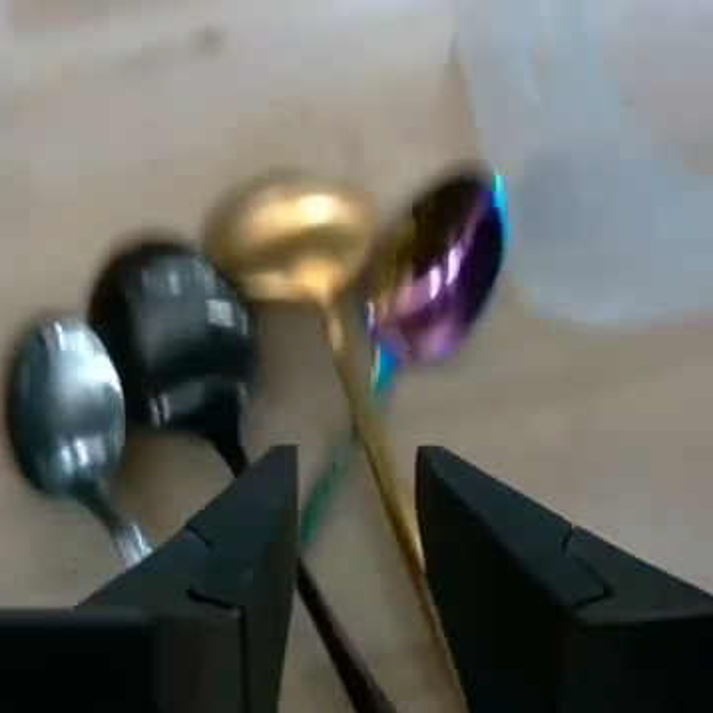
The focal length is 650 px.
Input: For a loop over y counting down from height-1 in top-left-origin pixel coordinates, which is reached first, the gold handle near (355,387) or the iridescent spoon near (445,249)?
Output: the gold handle
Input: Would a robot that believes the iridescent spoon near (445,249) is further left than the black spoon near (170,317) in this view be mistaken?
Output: yes
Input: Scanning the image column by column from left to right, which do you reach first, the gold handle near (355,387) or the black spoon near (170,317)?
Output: the black spoon
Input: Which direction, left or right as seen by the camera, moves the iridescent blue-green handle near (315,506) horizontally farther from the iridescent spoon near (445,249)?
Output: left
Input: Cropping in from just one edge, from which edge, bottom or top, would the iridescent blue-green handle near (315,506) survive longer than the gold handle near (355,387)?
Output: top
